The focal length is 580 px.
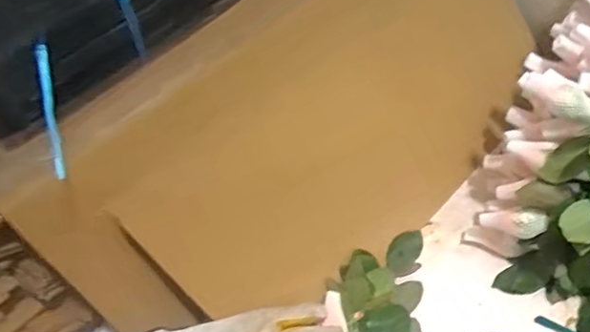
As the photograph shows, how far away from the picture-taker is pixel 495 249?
2.028 ft

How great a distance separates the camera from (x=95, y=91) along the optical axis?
0.518m

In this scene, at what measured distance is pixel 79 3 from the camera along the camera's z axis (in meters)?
0.488

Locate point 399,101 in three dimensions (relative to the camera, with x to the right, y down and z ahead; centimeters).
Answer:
(14.7, -8.7, 79.4)

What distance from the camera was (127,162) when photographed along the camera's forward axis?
0.522 m

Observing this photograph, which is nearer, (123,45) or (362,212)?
(123,45)

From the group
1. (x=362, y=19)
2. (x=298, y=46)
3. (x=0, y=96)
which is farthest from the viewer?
(x=362, y=19)

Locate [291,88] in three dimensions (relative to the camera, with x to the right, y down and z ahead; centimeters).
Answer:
(0.2, -7.7, 62.0)

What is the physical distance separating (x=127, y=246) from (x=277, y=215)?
0.476 feet

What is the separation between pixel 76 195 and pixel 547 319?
1.508 ft

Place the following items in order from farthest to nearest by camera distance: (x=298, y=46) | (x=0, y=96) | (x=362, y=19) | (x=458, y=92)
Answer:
(x=458, y=92) > (x=362, y=19) > (x=298, y=46) > (x=0, y=96)

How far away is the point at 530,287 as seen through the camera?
23.14 inches

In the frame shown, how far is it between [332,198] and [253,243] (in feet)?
0.340

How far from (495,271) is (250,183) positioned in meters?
0.282

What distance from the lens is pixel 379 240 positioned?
67.2cm

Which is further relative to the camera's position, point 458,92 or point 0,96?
point 458,92

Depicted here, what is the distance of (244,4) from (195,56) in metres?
0.083

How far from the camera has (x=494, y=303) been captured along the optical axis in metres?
0.587

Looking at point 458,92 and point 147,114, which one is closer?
point 147,114

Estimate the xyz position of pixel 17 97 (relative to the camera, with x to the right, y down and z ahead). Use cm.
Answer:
(-19.6, -4.6, 49.1)

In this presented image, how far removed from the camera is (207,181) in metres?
0.571

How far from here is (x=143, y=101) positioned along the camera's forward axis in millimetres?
519

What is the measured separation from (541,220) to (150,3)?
404mm
